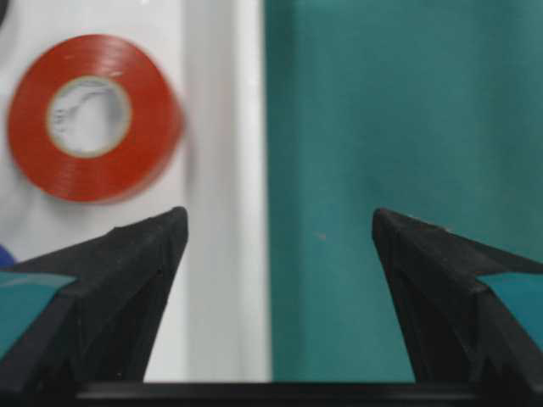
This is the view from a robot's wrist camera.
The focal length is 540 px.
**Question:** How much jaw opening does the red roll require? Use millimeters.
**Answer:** 72 mm

